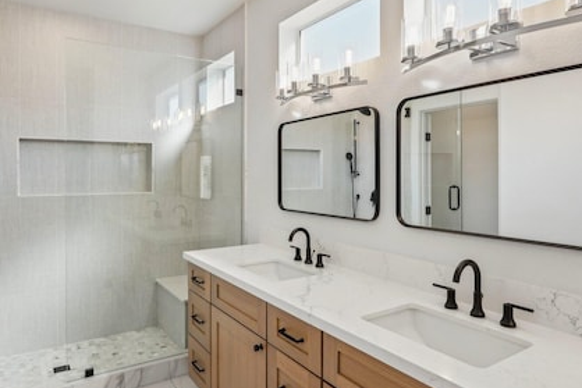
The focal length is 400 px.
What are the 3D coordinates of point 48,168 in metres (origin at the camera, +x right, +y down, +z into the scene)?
(-1.86, -0.20, 2.97)

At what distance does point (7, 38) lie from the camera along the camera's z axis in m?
2.78

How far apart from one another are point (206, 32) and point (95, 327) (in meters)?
2.60

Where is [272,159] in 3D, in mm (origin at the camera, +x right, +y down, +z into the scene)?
(-132, -243, 2685)

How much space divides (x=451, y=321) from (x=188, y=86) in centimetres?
242

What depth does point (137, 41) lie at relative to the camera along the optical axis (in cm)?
327

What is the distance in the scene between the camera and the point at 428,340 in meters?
1.52

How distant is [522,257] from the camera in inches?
54.9

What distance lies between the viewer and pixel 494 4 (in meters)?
1.31

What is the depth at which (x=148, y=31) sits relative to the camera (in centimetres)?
332

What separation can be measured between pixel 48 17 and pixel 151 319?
8.12ft

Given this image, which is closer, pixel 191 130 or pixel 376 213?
pixel 376 213

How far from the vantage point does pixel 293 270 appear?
87.1 inches

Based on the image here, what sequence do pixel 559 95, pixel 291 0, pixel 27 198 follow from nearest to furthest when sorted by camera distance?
pixel 559 95
pixel 291 0
pixel 27 198

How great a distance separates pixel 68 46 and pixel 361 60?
78.8 inches

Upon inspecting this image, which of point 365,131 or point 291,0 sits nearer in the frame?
point 365,131

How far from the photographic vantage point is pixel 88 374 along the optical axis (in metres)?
2.55

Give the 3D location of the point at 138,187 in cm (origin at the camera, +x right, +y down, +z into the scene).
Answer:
(-112, -6, 288)

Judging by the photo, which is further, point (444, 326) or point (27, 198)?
point (27, 198)

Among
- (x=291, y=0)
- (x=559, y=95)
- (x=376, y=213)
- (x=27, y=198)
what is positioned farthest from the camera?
(x=27, y=198)

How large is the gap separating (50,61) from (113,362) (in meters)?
2.26

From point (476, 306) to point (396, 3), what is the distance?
52.3 inches

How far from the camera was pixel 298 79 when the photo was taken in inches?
89.7
